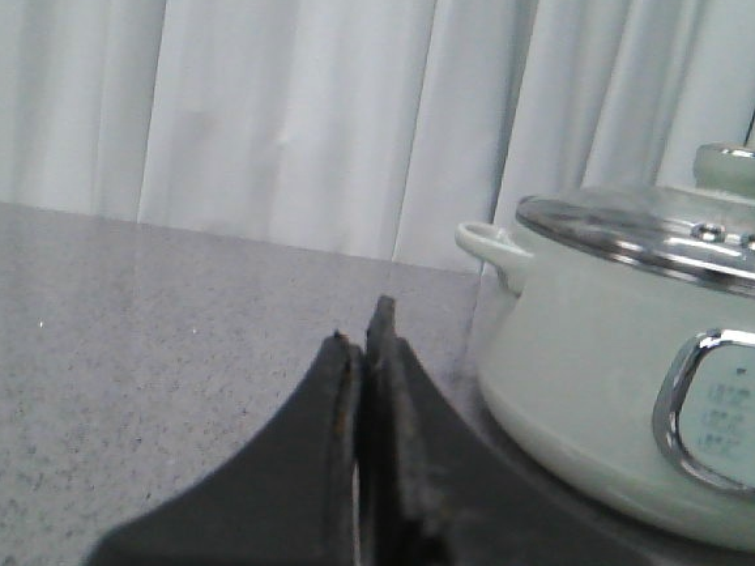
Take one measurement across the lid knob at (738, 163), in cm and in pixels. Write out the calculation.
Real size ≈ 2.8 cm
Opposite edges: (732, 193), (742, 145)
Size in the image = √((742 - 732)² + (193 - 145)²) = 49 px
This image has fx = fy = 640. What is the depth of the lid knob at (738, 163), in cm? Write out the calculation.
Depth = focal length × real size / size in the image = 640 × 2.8 / 49 = 36.6 cm
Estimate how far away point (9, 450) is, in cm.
31.1
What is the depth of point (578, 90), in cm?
76.6
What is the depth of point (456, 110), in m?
0.762
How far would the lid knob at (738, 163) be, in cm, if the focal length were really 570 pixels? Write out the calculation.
Depth = focal length × real size / size in the image = 570 × 2.8 / 49 = 32.6 cm
